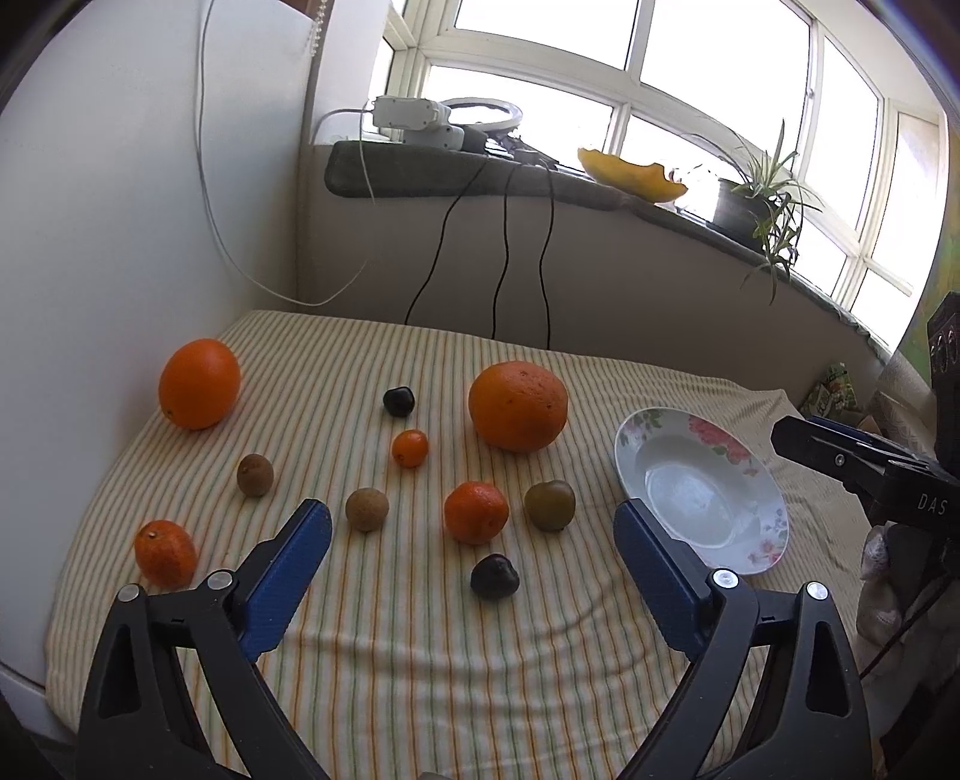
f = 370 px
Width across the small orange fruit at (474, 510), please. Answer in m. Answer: Around 0.037 metres
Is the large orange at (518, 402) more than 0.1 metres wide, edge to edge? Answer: No
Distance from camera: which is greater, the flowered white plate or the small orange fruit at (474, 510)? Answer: The flowered white plate
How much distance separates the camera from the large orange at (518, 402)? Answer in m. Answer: Around 0.248 metres
